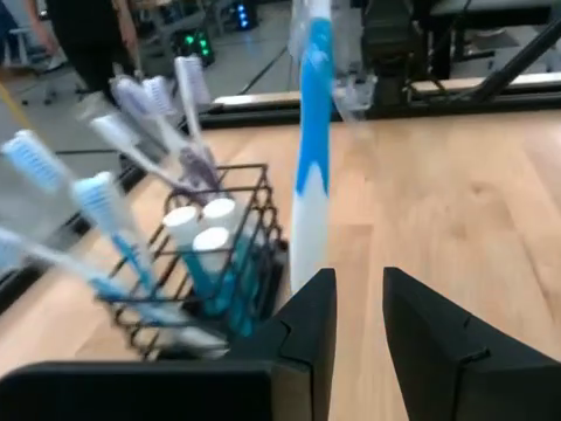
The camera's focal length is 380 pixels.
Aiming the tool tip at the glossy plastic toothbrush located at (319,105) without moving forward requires 11 mm left and 47 mm up.
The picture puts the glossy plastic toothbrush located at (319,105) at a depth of 121 mm.
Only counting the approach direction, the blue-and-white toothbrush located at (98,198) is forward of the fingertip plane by 54 mm.
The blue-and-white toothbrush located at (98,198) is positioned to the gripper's left.
